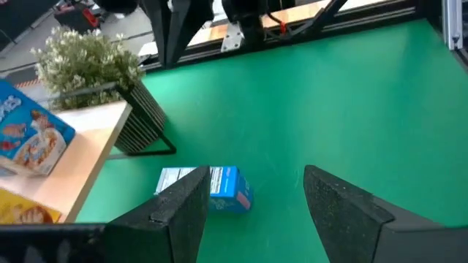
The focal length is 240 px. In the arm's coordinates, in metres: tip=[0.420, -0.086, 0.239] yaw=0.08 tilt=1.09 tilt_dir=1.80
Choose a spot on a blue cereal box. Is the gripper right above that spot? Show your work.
Blue cereal box: at (36, 136)
Going straight down, the gripper lands: below the picture
Offset right in the picture ≈ -0.281 m
Offset up in the picture ≈ 0.131 m
Picture right, in the arm's axes = (cos(yaw), sin(yaw)) = (cos(0.08), sin(0.08)) = (0.997, 0.080)
Picture up, in the arm's axes = (-sin(yaw), cos(yaw)) = (-0.080, 0.997)
Move = offset right · picture right + offset up · picture up = -0.281 · (0.997, 0.080) + 0.131 · (-0.080, 0.997) = (-0.291, 0.108) m
Target = tip + move = (0.420, -0.086) + (-0.291, 0.108) = (0.129, 0.022) m
Distance to move = √((-0.291)² + 0.108²) = 0.310 m
Lined up (within 0.02 m)? 0.310 ≥ 0.02, so no
